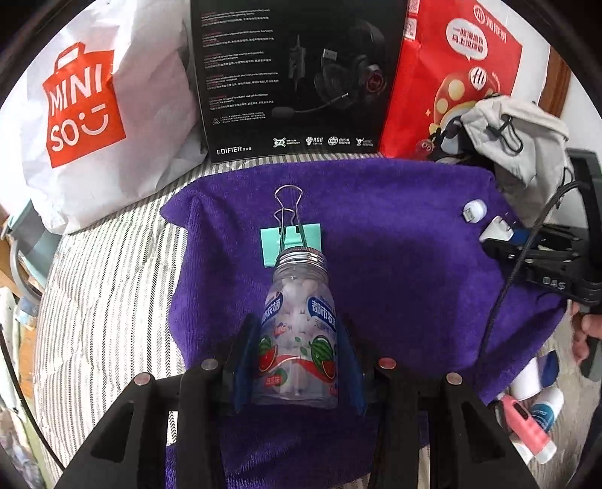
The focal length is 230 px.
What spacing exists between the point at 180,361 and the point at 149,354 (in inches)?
1.02

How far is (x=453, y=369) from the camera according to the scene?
121 mm

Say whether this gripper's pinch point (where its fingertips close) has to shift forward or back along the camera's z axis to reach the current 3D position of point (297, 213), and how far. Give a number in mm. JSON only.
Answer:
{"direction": "forward", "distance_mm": 55}

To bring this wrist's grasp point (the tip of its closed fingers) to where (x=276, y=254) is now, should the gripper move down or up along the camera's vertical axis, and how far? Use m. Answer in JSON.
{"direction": "up", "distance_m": 0.039}

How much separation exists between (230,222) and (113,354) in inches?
5.52

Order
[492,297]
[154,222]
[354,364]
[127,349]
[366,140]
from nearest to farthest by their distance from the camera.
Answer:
1. [354,364]
2. [127,349]
3. [492,297]
4. [154,222]
5. [366,140]

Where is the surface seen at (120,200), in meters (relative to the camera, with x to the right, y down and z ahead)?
(-0.178, -0.061, 0.177)

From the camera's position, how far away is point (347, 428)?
10.3cm

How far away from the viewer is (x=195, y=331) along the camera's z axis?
0.105 meters

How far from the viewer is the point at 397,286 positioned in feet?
0.513

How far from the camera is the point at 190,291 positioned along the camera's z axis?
11.7 centimetres

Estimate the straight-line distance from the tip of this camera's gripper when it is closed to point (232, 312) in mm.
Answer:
39

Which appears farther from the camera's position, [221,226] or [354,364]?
[221,226]

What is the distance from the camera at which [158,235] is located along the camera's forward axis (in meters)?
0.185

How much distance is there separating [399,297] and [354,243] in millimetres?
54

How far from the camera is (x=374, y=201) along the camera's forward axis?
203 millimetres

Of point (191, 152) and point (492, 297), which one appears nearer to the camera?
point (492, 297)

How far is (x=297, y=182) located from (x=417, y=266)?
0.119 meters

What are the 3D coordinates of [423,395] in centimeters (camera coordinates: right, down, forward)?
(4.2, 4.5, 5.9)

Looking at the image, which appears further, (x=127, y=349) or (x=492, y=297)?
(x=492, y=297)

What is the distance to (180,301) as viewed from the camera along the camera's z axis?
0.373 ft

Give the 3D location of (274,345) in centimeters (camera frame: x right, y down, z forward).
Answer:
(-0.9, 3.4, 8.9)

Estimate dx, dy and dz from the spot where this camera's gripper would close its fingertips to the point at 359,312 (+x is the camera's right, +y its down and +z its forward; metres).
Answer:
(0.041, -0.001, 0.015)

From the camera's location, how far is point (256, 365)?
0.295 feet

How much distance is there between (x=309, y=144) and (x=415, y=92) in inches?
5.70

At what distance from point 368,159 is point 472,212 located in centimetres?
12.9

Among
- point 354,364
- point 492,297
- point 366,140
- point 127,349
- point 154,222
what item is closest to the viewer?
point 354,364
